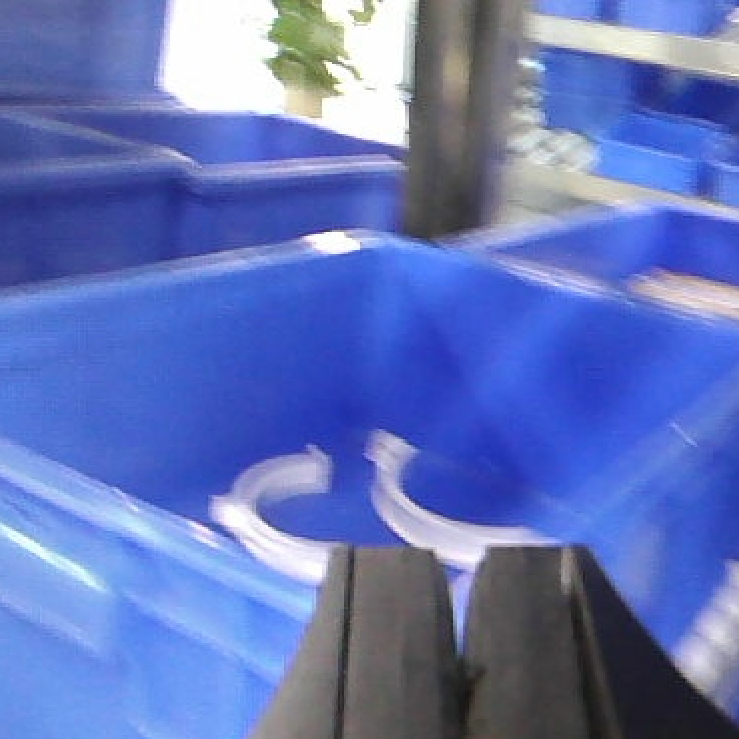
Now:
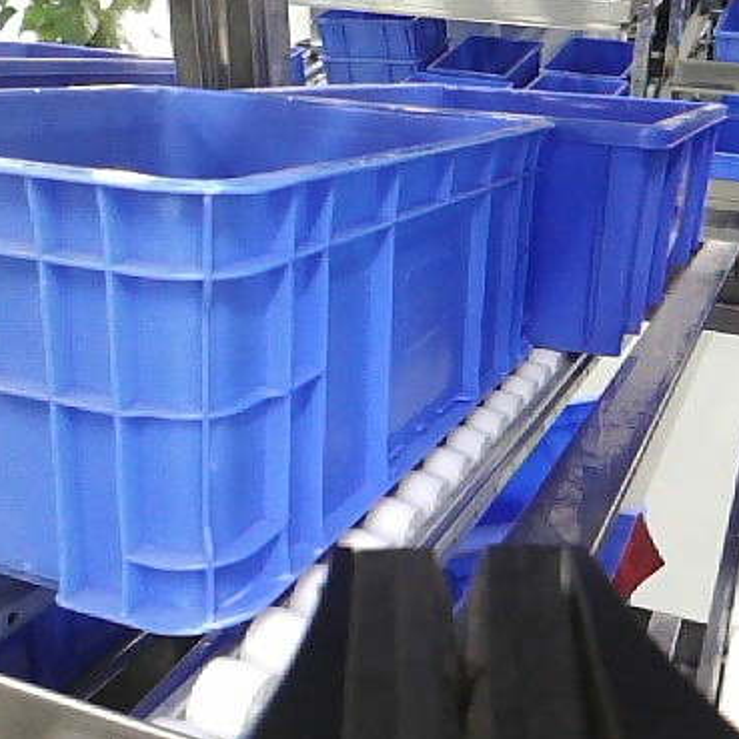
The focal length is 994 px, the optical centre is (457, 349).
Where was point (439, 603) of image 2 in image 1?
on the gripper
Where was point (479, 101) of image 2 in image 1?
[703, 234]
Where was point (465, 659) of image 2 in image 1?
on the gripper
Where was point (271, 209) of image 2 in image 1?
hidden
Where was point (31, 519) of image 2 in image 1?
out of view
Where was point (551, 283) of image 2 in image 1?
out of view
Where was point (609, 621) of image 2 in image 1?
on the gripper
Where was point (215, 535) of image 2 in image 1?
out of view
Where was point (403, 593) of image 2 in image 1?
on the gripper
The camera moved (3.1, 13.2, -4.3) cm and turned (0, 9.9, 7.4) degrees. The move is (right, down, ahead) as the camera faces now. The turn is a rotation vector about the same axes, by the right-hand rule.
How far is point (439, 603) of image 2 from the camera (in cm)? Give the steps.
Match in image 1: it moves with the camera, so can't triangulate
Depth: about 10.3 cm
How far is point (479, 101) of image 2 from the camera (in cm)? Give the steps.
Match in image 1: (703, 234)
Lens distortion: small
With the camera's turn undone = (703, 234) rotated by (0, -9.9, -7.4) degrees = (511, 218)
Shift in y = 218 - 101 = 117 px
Pixels from centre = 218 - 349 = -131 px
Depth = (focal length * move down - pixels from centre * move ahead) / shift = (994 * 13.2 - (-131) * (-4.3)) / 117 = (13120.8 - 563.3) / 117 = 12557.5 / 117 = 107.3 cm
